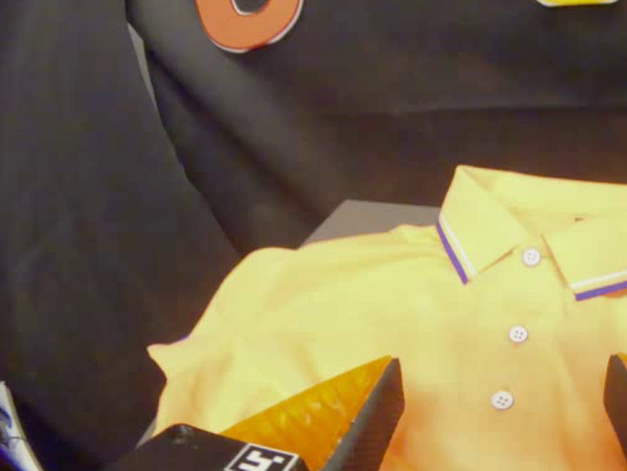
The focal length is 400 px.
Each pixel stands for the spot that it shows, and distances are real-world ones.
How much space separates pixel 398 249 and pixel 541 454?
157 mm

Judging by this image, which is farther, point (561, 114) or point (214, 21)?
point (214, 21)

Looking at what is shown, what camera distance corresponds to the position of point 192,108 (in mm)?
928

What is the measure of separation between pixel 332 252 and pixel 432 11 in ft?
1.446

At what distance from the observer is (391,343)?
0.620ft

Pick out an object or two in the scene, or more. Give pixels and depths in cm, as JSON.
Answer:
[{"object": "yellow-orange polo shirt", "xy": [509, 338], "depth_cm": 15.9}]

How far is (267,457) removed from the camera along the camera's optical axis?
8.5 cm

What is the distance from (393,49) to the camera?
0.549 m

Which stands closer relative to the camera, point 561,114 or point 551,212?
point 551,212

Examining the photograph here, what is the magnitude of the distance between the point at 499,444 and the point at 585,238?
0.393ft

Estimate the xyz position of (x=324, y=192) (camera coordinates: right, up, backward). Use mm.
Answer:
(23, 102, -856)

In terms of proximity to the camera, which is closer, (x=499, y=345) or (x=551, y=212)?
(x=499, y=345)

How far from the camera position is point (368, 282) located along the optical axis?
223mm

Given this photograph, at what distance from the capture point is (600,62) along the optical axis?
14.92 inches

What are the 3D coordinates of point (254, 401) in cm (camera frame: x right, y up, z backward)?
(-4.0, -9.3, -19.0)

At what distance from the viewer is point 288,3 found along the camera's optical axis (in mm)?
600

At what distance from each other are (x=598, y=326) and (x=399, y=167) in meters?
0.598

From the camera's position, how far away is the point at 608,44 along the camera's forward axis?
13.95 inches
